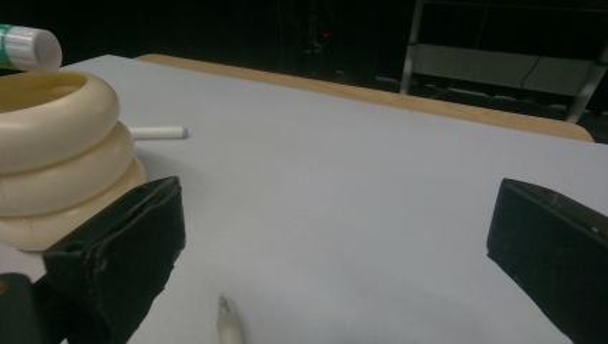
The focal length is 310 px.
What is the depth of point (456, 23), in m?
1.473
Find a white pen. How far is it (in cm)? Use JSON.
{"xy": [228, 323], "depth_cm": 16.3}
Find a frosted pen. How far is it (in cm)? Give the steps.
Pixel: (30, 48)
Endpoints: (28, 71), (32, 29)
Span in pixels = sqrt((32 - 28)^2 + (71 - 29)^2) = 42 px
Real span ≈ 2.4 cm
Depth = focal length * real span / span in pixels = 310 * 2.4 / 42 = 17.7 cm
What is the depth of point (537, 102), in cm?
166.9
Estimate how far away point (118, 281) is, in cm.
6.1
